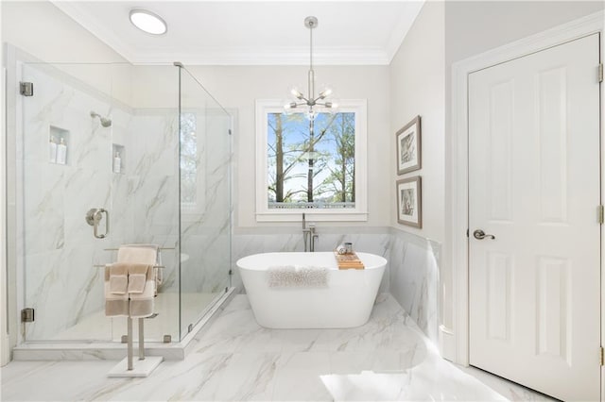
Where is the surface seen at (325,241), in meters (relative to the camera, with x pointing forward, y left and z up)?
(3.39, -0.26, -0.46)

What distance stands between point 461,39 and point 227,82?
7.79 feet

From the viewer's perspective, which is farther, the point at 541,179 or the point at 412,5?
the point at 412,5

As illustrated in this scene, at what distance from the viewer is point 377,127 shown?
3371 millimetres

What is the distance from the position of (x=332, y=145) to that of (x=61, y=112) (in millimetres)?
2431

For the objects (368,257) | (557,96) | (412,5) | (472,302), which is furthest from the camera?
(368,257)

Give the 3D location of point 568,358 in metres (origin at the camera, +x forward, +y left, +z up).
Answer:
(1.63, -1.46, -0.86)

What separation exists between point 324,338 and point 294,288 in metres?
0.46

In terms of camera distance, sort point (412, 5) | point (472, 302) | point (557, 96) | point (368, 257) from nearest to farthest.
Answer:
point (557, 96) < point (472, 302) < point (412, 5) < point (368, 257)

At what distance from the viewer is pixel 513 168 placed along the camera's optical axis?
1.80 metres

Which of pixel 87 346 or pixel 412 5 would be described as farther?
pixel 412 5

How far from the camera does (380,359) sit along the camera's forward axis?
206cm

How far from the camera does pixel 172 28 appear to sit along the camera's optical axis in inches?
114

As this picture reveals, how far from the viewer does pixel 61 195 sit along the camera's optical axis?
2209 mm

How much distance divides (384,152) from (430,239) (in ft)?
4.42

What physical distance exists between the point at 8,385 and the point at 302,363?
5.74 ft

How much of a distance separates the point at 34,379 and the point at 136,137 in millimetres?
1665

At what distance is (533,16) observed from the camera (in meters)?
1.72

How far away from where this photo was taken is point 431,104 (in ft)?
7.43

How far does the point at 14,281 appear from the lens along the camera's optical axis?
6.67 feet

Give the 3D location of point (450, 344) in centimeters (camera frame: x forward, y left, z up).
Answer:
(203, -101, -98)

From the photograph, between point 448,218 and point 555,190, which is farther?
point 448,218

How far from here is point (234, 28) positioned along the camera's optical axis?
9.55ft
